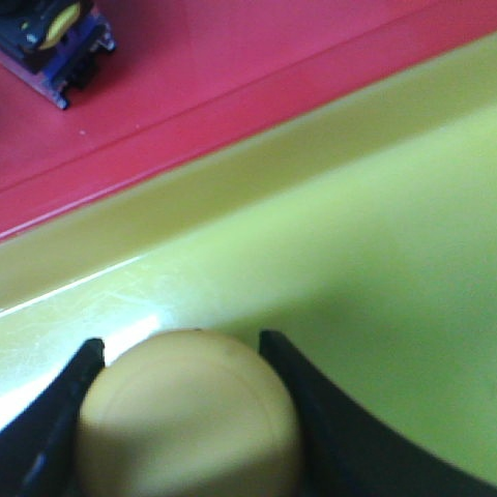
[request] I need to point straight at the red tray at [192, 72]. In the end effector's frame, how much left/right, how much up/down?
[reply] It's 0.1 cm to the right and 6.2 cm up.
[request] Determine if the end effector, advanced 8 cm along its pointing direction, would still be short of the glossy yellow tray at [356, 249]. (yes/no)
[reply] no
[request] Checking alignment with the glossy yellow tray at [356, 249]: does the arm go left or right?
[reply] Right, as far as I can tell.
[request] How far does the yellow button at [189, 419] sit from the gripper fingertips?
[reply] About 3.5 cm straight-line.
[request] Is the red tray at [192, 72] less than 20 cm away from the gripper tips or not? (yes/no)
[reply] yes
